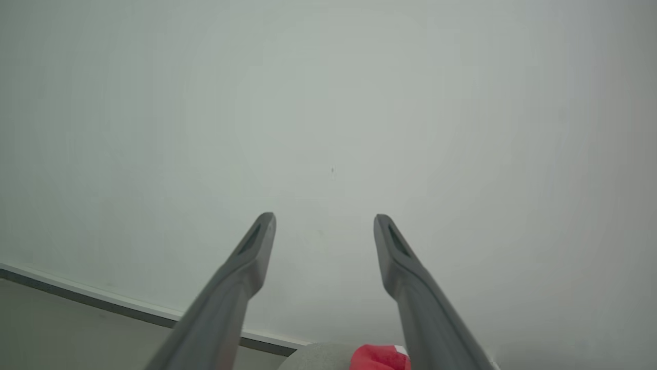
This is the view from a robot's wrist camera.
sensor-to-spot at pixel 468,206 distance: 22 in
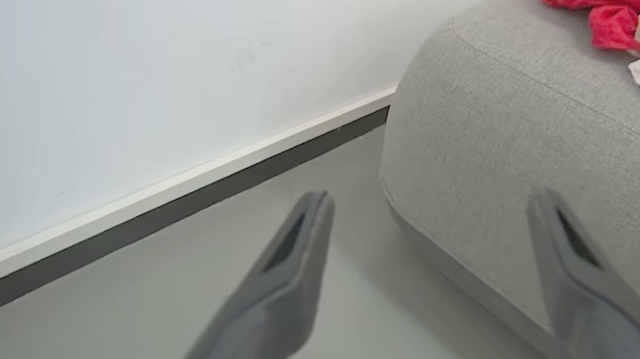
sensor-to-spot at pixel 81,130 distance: 20 in
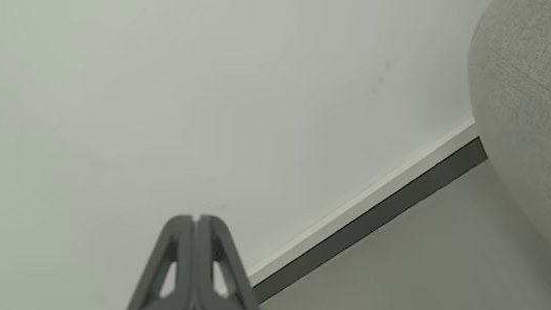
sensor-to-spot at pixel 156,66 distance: 23 in
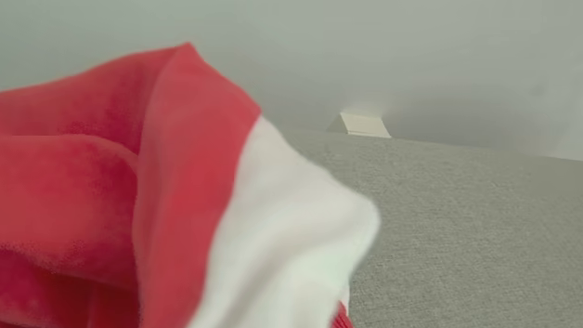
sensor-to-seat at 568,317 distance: 11 in
